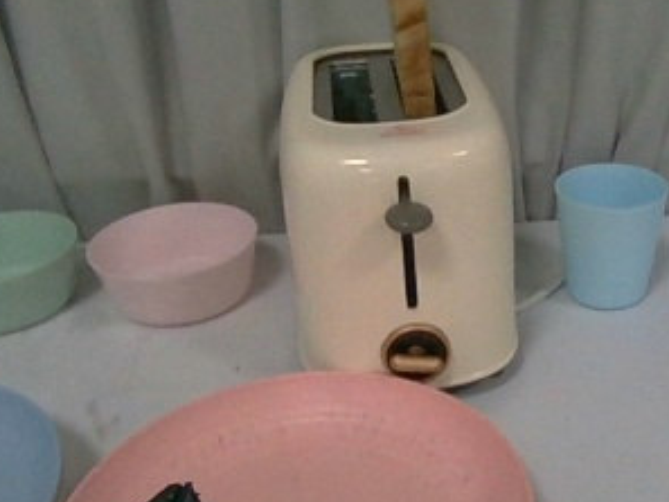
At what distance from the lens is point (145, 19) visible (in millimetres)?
672

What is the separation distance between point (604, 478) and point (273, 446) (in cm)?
18.7

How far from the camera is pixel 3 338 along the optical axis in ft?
2.200

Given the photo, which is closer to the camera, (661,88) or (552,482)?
(552,482)

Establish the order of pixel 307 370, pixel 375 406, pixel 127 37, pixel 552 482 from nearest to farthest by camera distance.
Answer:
pixel 552 482
pixel 375 406
pixel 307 370
pixel 127 37

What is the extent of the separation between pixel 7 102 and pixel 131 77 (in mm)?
102

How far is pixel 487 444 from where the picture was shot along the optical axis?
471mm

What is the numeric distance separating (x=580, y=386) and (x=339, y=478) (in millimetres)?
167

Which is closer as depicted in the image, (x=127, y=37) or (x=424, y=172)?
(x=424, y=172)

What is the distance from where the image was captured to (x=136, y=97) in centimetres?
69.1

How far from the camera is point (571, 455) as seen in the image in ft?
1.610

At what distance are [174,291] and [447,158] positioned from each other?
0.246 metres

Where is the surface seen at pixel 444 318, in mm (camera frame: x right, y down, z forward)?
(64, 39, 511)

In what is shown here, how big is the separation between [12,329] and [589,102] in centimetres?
45.6

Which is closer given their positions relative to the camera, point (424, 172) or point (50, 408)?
point (424, 172)

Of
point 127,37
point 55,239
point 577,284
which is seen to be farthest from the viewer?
point 55,239

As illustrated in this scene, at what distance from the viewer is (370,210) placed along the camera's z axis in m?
0.483

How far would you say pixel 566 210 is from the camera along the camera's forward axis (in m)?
0.600

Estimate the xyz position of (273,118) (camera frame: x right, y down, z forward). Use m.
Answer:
(-0.045, -0.101, 0.702)

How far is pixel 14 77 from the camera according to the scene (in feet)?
2.319

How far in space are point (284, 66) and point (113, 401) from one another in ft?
0.885

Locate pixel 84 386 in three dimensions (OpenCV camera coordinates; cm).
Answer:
(-16.1, 8.9, 60.7)

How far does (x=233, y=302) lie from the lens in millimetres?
672
